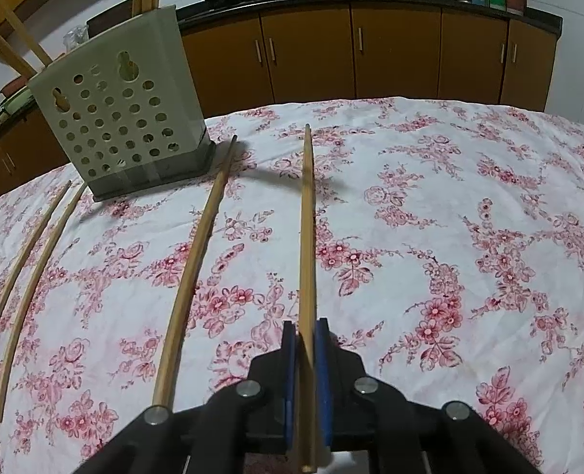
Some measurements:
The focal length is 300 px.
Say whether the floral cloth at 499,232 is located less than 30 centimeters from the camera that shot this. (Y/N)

Y

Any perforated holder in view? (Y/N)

Y

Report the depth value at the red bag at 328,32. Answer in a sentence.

I can't spot any red bag.

